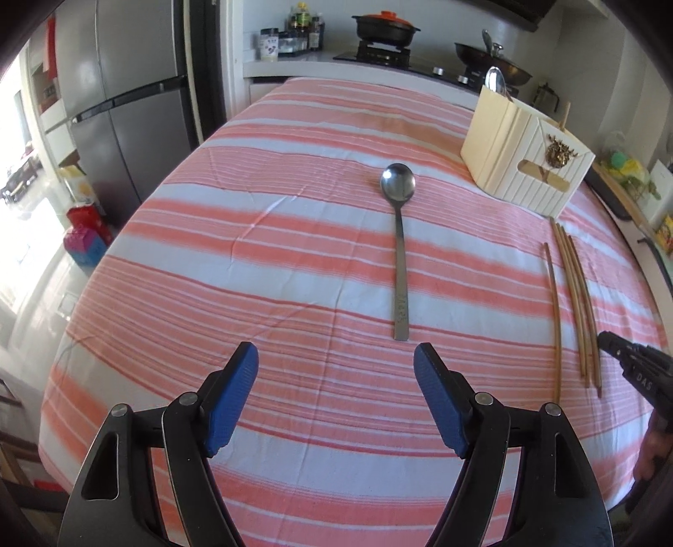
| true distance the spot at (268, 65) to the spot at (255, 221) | 66.2 cm |
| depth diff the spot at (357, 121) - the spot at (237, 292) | 18.8 cm |
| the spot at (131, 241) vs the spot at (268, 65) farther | the spot at (268, 65) |
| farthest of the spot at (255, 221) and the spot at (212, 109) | the spot at (212, 109) |
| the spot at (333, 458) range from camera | 11.1 cm |
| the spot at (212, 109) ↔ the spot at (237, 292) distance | 73.1 cm |
